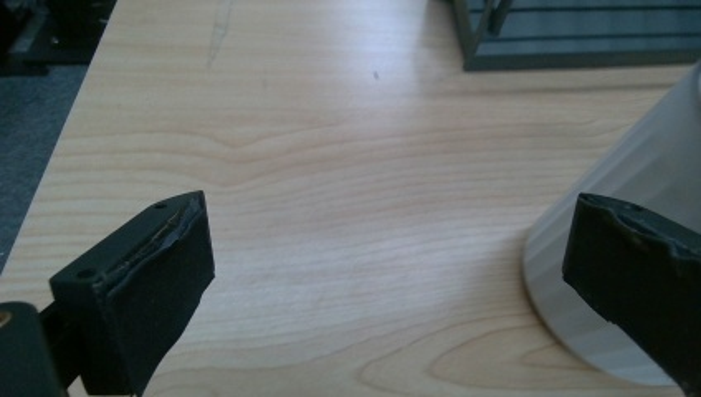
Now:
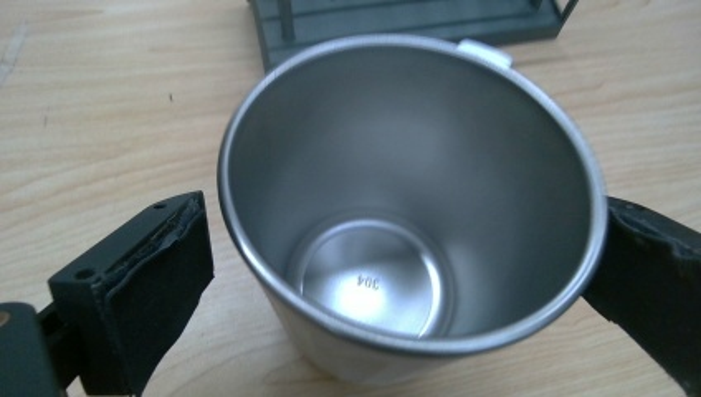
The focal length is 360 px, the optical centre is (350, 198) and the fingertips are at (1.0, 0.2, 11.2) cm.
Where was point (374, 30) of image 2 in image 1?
[573, 34]
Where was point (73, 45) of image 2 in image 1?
[277, 16]
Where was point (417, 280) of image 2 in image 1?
out of view
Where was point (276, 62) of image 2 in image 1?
[481, 54]
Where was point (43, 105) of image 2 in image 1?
[260, 68]
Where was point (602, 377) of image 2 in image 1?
out of view
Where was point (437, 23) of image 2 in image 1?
[633, 34]
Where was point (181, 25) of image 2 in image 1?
[381, 8]
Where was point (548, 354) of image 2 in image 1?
out of view
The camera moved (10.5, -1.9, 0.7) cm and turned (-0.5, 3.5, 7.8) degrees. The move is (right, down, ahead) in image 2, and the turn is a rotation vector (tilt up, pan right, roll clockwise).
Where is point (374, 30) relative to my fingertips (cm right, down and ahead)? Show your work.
In image 1: (573, 34)
Lens distortion: small
Corrected for the turn = (573, 34) rotated by (0.5, -3.5, -7.8) degrees = (521, 9)
Parallax in x = 521 - 374 = 147 px
Pixels from centre = 521 - 350 = 171 px
Depth = (focal length × move right - pixels from centre × move ahead) / parallax = (360 × 10.5 - 171 × 0.7) / 147 = (3780 - 119.7) / 147 = 3660.3 / 147 = 24.9 cm
Right of the camera = (x - centre x) × depth / focal length = (374 - 350) × 24.9 / 360 = 1.7 cm
Down from the camera = (y - centre y) × depth / focal length = (30 - 198) × 24.9 / 360 = -11.6 cm
From the fingertips = (right, down, depth) - fingertips = (1.7, -11.6, 24.9) - (1.0, 0.2, 11.2) = (0.7, -11.8, 13.7) cm
Between the fingers? no
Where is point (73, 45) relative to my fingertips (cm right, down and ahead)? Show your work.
In image 1: (277, 16)
Lens distortion: small
Corrected for the turn = (277, 16) rotated by (0.5, -3.5, -7.8) degrees = (229, 22)
Parallax in x = 229 - 73 = 156 px
Pixels from centre = 229 - 350 = -121 px
Depth = (focal length × move right - pixels from centre × move ahead) / parallax = (360 × 10.5 - (-121) × 0.7) / 156 = (3780 - (-84.7)) / 156 = 3864.7 / 156 = 24.8 cm
Right of the camera ≈ -19.3 cm
Down from the camera ≈ -10.6 cm
From the fingertips = (right, down, depth) - fingertips = (-19.3, -10.6, 24.8) - (1.0, 0.2, 11.2) = (-20.3, -10.8, 13.6) cm
Between the fingers? no
